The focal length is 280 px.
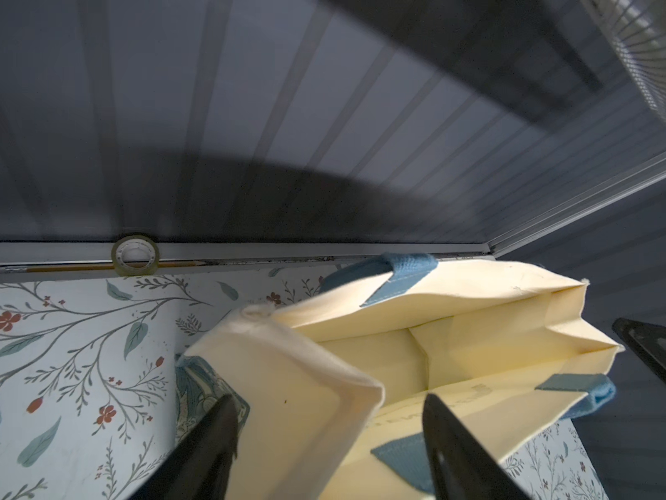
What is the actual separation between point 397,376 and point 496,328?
0.150 metres

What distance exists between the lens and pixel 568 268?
0.656m

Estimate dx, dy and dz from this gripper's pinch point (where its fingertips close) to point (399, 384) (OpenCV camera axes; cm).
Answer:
(9.4, 12.5, 29.8)

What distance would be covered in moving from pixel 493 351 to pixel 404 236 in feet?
0.912

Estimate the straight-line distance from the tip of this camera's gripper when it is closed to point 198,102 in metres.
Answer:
0.203

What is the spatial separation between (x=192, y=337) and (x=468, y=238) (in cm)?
62.0

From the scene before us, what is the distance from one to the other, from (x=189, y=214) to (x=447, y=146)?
303mm

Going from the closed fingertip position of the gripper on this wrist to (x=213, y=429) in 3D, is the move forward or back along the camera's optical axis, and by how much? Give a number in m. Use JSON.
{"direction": "back", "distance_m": 0.018}

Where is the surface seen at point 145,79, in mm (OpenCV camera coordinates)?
(-118, -100, 173)

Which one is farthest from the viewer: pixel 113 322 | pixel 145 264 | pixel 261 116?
pixel 145 264

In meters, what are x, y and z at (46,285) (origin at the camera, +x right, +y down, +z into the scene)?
(-0.262, 0.030, 0.251)

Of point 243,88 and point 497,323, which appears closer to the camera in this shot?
point 243,88

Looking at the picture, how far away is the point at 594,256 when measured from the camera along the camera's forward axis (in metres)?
0.619

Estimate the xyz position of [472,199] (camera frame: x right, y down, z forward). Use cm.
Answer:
(23.6, -8.0, 48.0)

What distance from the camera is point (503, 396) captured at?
0.221m

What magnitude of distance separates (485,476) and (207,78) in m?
0.228

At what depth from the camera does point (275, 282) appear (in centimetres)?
37.2

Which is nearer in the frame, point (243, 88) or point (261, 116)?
point (243, 88)

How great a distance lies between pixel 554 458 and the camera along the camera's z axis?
0.522 metres

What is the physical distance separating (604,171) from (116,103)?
28.93 inches

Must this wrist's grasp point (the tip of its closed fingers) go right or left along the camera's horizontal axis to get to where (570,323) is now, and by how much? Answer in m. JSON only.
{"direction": "right", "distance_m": 0.217}

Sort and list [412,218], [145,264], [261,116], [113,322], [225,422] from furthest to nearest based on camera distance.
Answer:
[412,218]
[145,264]
[113,322]
[261,116]
[225,422]

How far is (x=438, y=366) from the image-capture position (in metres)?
0.383

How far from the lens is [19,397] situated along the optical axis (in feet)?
0.712

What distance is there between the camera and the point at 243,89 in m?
0.198

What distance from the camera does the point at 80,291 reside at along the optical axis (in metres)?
0.262

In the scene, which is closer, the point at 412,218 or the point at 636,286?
the point at 412,218
